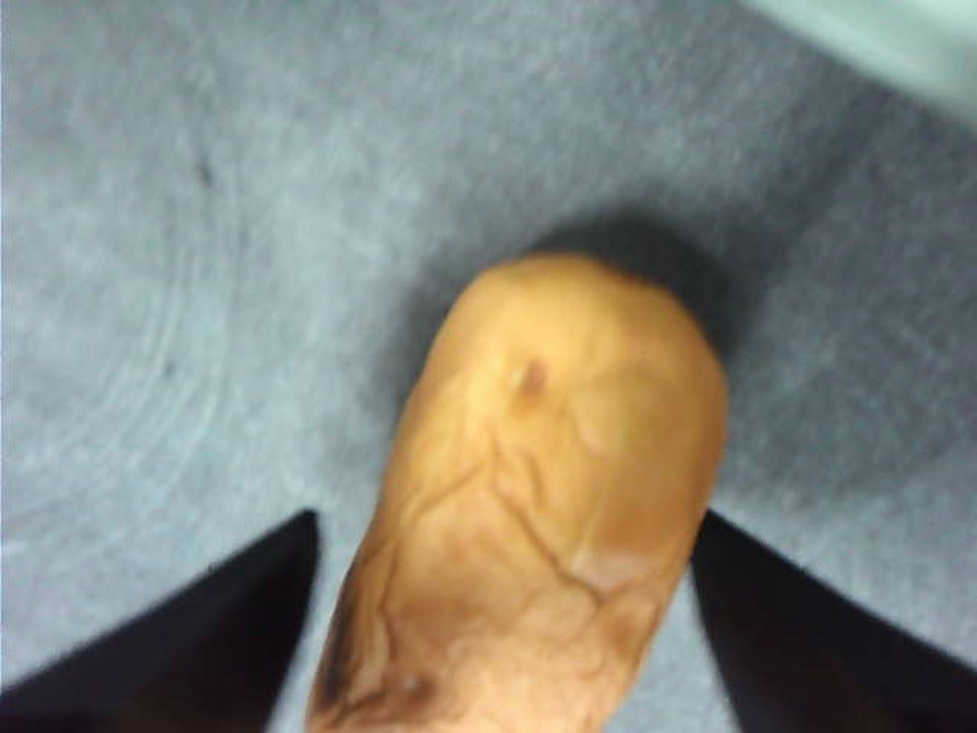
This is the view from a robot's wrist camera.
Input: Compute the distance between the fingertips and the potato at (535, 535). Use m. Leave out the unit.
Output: 0.028
